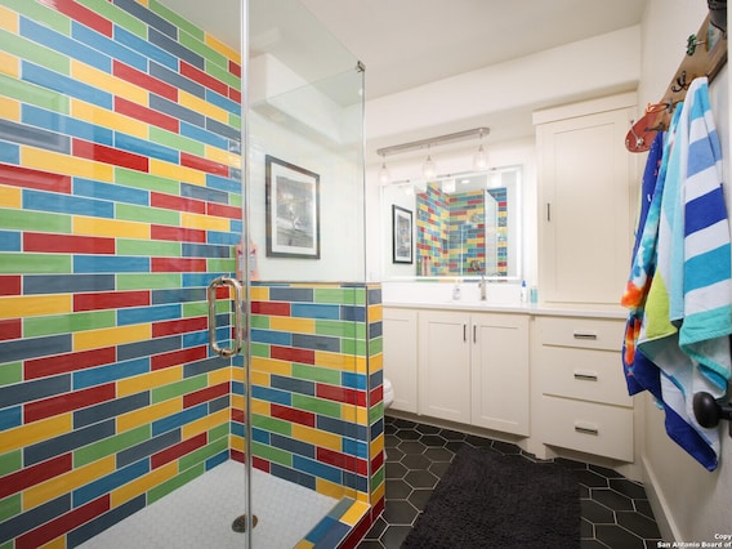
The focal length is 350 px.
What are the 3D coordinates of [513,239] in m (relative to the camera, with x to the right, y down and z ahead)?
(1.14, -0.28, 2.78)

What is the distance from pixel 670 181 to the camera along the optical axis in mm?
1022

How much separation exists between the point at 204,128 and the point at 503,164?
2.16 m

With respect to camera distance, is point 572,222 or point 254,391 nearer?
point 254,391

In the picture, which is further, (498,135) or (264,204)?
(498,135)

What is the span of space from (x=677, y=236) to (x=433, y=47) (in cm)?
178

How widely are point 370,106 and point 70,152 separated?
2.01 metres

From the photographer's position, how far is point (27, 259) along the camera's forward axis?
3.95 ft

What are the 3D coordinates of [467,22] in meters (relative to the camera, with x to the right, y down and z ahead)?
(0.55, -1.37, 1.93)

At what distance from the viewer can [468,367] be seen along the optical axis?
2.39 metres

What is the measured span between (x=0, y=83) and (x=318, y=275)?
4.23ft

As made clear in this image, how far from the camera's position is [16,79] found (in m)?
1.18

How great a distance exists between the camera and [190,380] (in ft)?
5.81

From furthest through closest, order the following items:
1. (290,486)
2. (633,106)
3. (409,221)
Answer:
1. (409,221)
2. (633,106)
3. (290,486)

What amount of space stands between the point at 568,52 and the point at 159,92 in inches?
89.6

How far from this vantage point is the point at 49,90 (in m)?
1.27

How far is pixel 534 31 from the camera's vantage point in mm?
2010

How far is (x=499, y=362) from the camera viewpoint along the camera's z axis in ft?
7.50

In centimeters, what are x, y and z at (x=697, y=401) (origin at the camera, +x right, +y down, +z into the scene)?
(57, 22, 62)

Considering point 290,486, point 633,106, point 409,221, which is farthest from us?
point 409,221

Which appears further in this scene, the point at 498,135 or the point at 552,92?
the point at 498,135

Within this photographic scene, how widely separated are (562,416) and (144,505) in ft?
7.26

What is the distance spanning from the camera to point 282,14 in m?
1.71
